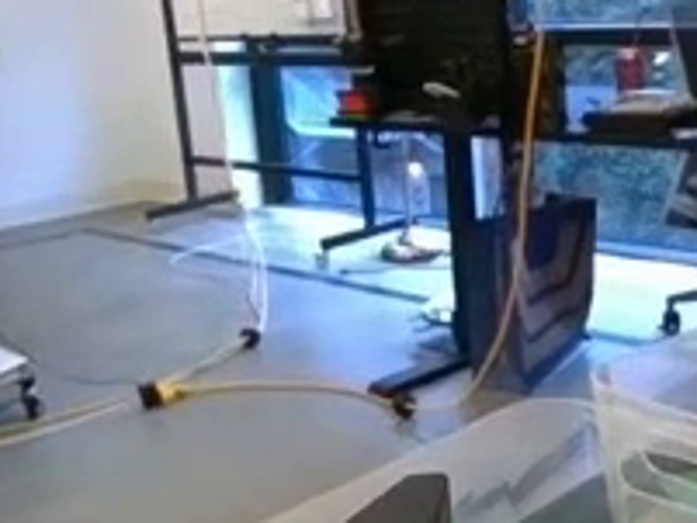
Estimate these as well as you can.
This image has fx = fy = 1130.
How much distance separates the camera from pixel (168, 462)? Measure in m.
Estimated at 2.766 metres.
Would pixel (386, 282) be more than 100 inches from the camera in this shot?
Yes
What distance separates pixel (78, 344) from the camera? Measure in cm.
Roughly 379.3 centimetres.
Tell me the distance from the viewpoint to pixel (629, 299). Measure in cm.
Somewhere near 344.4 centimetres.
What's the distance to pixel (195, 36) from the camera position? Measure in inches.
About 192.9 inches from the camera.
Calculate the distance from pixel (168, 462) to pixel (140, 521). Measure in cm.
That's roughly 29.4 centimetres.
